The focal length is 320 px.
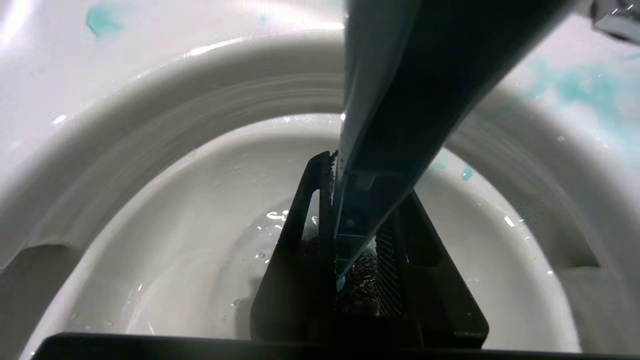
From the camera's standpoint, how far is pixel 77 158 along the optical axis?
0.132 m

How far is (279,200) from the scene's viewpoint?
0.224 metres

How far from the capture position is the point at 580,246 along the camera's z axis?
0.163 metres

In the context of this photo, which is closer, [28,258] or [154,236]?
[28,258]

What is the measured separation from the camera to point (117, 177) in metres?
0.161

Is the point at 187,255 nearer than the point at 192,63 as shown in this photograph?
No

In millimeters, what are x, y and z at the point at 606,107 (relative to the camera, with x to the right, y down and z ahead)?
(130, -33, 143)

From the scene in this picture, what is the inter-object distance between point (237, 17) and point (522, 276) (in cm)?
21.5

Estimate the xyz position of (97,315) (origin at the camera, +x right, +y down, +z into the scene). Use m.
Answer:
(-0.127, 0.077, 0.179)

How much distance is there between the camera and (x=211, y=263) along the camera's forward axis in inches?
8.34

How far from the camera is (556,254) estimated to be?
18.3 centimetres

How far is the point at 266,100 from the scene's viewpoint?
0.594 feet

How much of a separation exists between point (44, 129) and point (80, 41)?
40 millimetres

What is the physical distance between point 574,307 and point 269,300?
193 mm

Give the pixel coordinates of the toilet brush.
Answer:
[400,100]

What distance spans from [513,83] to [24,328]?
0.260 metres

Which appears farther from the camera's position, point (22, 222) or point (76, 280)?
point (76, 280)

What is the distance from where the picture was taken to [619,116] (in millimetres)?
142
